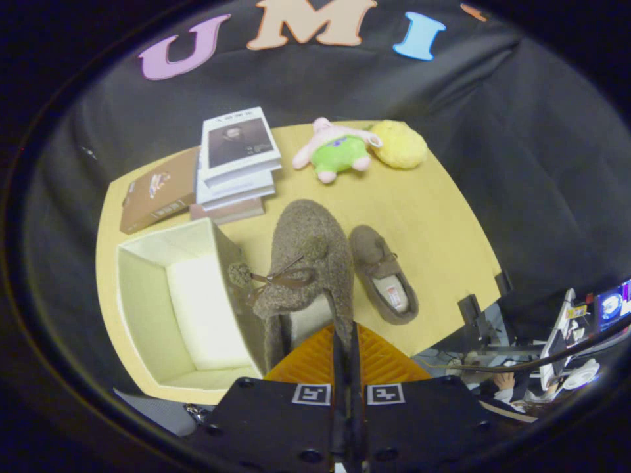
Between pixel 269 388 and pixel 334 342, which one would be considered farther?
pixel 334 342

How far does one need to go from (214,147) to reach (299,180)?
23.9 cm

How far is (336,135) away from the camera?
0.462 meters

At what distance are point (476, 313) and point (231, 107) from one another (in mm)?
1055

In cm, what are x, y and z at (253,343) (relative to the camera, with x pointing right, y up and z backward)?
(-8.7, -15.8, -24.2)

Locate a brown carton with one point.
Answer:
(157,191)

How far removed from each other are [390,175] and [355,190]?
12.9 centimetres

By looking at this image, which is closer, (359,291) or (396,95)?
(359,291)

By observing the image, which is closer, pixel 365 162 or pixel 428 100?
pixel 365 162

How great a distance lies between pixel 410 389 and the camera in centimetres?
5.4

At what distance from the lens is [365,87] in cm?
60.9

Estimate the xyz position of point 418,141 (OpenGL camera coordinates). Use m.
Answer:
(0.274, 0.311, -0.498)

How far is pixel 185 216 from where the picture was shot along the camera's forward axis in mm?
465

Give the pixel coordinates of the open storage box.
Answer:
(140, 308)

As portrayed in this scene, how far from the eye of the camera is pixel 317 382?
0.073 metres

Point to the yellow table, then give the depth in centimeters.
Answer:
(430, 223), 50.3 centimeters

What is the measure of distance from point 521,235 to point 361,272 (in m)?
0.922

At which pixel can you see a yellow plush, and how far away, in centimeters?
(398,144), 50.2 centimeters

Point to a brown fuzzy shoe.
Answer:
(307,262)

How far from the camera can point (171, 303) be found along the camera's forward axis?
376 millimetres

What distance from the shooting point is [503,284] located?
0.415 metres

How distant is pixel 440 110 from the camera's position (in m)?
0.725
